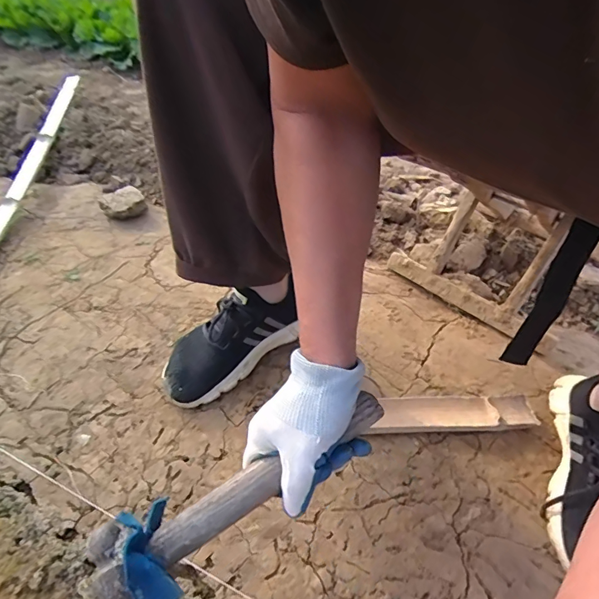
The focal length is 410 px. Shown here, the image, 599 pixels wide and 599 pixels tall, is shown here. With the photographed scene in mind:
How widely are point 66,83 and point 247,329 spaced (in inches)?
40.28

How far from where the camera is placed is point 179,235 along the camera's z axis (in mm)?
444

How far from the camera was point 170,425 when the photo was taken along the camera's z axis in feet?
1.671

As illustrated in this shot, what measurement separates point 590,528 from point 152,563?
0.299m

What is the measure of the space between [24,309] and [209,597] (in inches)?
19.46

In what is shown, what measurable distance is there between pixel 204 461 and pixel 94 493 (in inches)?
4.72

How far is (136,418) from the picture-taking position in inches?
20.27

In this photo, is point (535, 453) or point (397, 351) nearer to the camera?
point (535, 453)

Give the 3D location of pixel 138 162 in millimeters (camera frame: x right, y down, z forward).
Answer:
(-367, -312, 946)

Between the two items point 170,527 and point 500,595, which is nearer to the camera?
point 170,527

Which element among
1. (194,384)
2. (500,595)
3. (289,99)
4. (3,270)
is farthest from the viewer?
(3,270)

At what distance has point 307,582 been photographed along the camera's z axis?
40.0 centimetres

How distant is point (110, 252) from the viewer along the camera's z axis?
749mm

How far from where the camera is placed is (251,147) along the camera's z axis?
0.366 meters

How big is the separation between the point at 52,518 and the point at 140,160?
756 mm

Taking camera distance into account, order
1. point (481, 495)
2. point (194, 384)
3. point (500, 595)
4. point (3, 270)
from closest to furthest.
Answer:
1. point (500, 595)
2. point (481, 495)
3. point (194, 384)
4. point (3, 270)

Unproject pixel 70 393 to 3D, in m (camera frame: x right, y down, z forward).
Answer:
(-0.296, 0.122, 0.538)

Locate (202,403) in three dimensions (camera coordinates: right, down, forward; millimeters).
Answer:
(-123, 132, 526)

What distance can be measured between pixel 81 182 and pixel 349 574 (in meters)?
0.932

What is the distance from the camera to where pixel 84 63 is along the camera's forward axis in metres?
1.595

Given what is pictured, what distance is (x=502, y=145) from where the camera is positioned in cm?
21.3

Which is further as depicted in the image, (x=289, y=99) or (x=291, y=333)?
(x=291, y=333)

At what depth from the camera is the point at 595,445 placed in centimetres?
43.0
